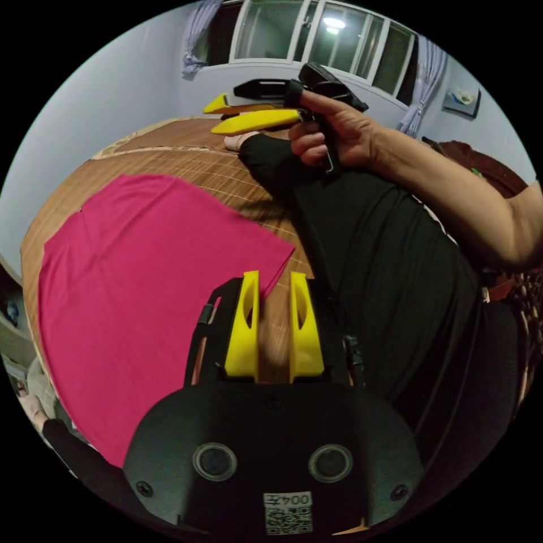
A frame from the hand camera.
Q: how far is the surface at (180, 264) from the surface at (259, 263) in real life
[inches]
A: ~7.0 inches
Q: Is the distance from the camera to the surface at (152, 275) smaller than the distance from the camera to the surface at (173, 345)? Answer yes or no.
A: no
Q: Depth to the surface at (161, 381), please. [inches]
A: ~7.8 inches
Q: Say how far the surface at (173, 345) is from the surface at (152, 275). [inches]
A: ~6.2 inches
